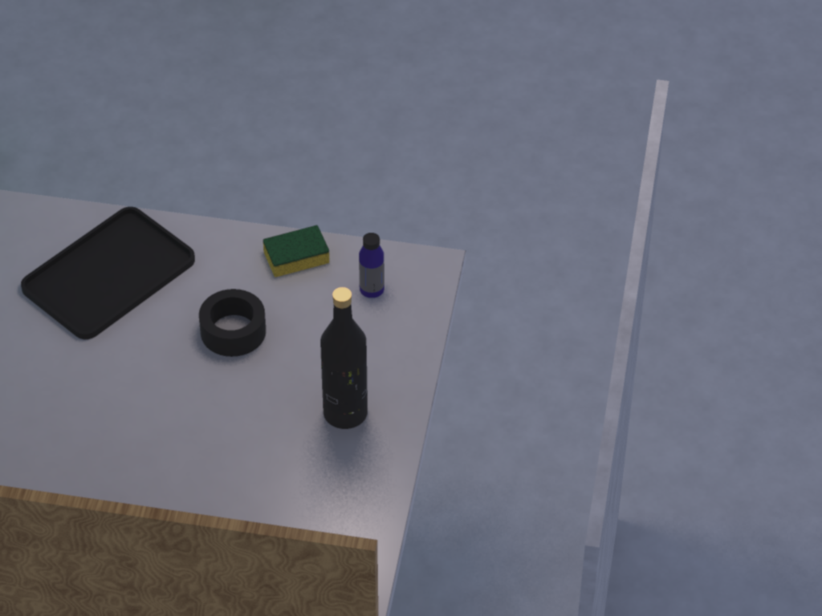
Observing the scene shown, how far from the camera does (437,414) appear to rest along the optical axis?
499.6cm

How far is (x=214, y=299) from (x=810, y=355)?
5.095 feet

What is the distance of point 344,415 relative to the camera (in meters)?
3.974

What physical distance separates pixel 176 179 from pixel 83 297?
1.287 m

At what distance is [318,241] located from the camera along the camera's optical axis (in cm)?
423.9

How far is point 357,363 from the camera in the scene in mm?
3886

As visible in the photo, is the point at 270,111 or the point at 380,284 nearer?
the point at 380,284

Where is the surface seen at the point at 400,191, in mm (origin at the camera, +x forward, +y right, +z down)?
(5426, -25, -268)

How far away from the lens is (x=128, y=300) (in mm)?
4189

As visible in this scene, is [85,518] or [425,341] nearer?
[85,518]

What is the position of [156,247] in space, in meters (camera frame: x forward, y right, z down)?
(4.273, -0.460, -0.109)

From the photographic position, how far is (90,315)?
4.165m

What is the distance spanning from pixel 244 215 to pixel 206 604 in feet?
6.333

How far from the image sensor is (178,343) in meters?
4.127

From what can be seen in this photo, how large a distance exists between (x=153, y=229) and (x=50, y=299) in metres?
0.240

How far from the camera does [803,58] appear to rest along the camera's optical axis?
572.5 centimetres

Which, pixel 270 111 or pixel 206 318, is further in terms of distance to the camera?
pixel 270 111
